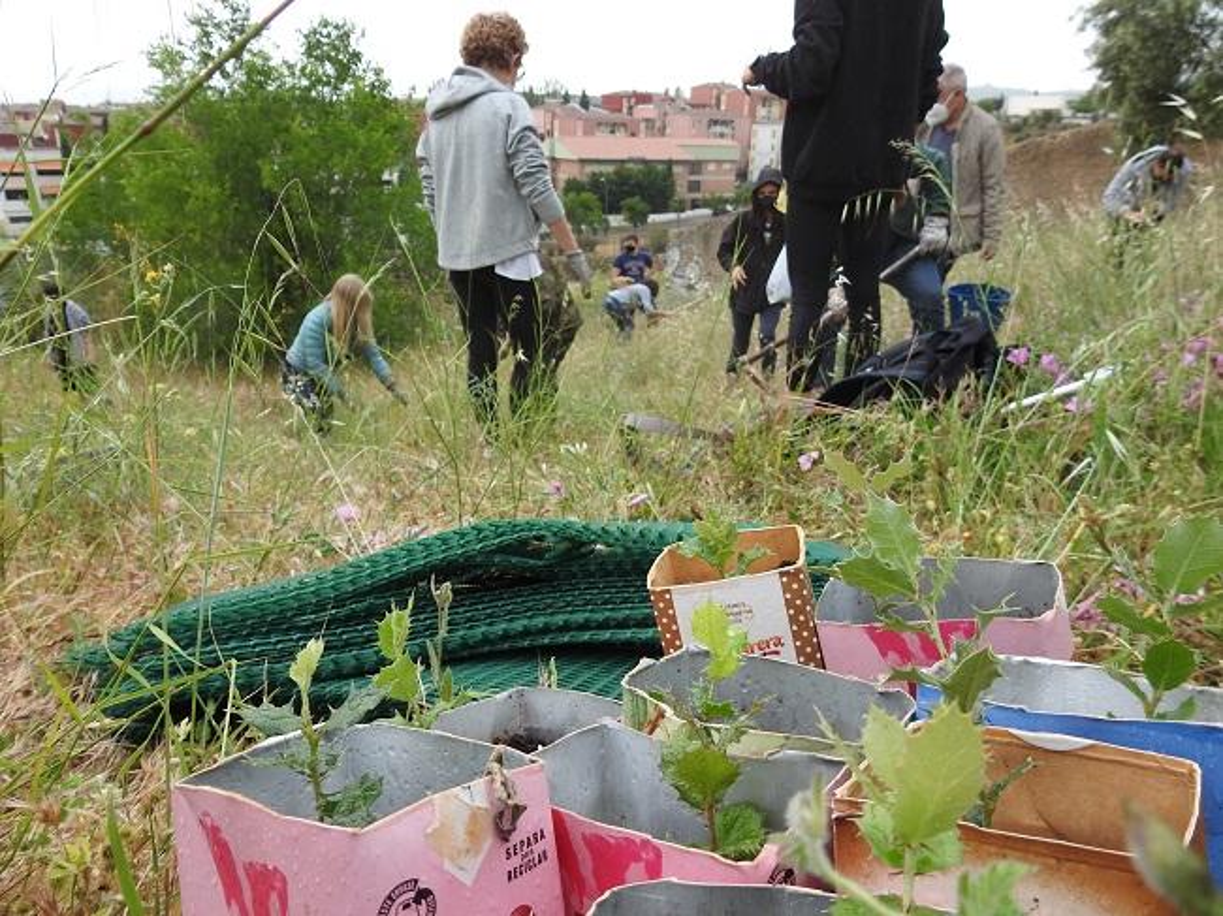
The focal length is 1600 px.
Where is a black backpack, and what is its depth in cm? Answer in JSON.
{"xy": [921, 367], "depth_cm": 448.5}
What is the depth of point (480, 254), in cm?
613.7
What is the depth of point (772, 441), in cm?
423.1
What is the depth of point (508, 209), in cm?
615.3
